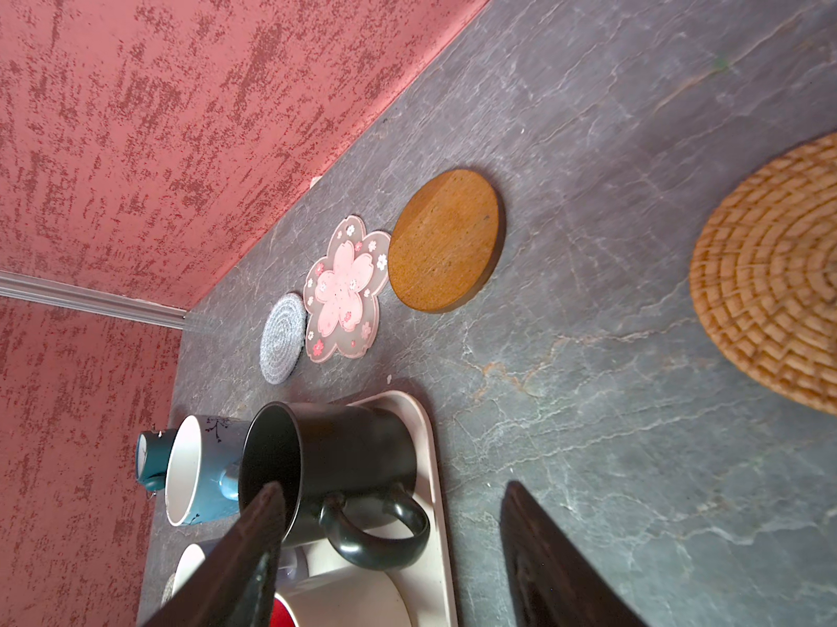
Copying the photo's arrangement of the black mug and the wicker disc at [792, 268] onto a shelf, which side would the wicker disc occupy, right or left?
right
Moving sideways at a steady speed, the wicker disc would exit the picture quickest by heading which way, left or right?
right
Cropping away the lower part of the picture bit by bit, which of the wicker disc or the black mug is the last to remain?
the wicker disc
